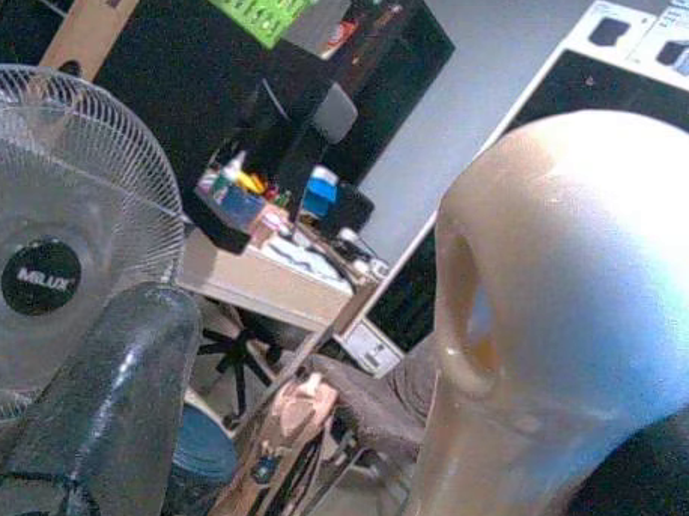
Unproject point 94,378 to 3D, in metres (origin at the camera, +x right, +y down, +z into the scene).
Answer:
(-0.029, 0.014, 0.069)

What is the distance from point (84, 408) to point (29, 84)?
744mm

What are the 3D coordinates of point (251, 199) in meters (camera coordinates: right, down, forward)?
(-0.198, -0.123, 1.296)

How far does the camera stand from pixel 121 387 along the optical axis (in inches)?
2.72

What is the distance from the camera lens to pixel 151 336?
81mm

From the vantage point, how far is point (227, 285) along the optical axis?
128.5 cm

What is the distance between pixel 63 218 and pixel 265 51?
504mm

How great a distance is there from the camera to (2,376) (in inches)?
29.71

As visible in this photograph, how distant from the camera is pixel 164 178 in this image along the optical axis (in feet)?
2.823

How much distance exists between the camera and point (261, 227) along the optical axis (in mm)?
1319

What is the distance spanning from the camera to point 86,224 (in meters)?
0.780

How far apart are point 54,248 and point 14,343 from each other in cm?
13.3

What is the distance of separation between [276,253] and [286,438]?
17.06 inches

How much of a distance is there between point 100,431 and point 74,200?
0.775 metres

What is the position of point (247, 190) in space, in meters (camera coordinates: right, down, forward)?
(-0.209, -0.143, 1.302)

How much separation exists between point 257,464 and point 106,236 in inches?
31.13

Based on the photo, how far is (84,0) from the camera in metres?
1.028

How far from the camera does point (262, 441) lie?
55.47 inches
